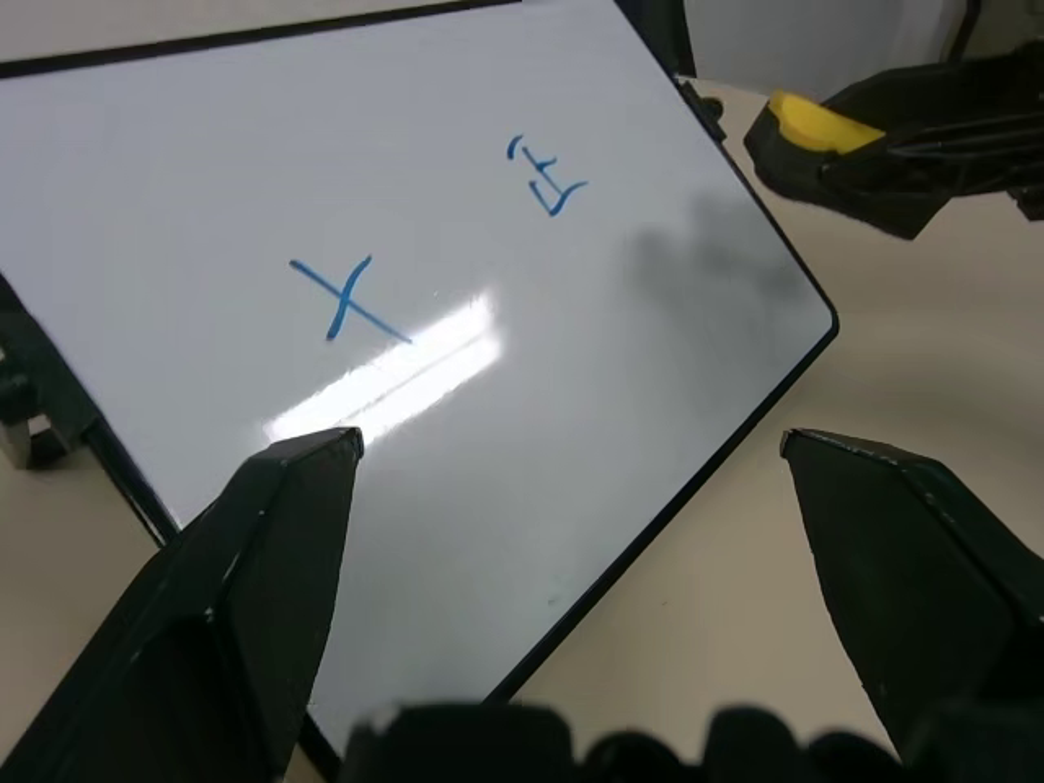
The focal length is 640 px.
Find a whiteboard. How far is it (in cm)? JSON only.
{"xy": [214, 181], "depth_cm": 17.5}
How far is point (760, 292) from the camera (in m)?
0.285
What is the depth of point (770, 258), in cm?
29.9
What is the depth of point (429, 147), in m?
0.218
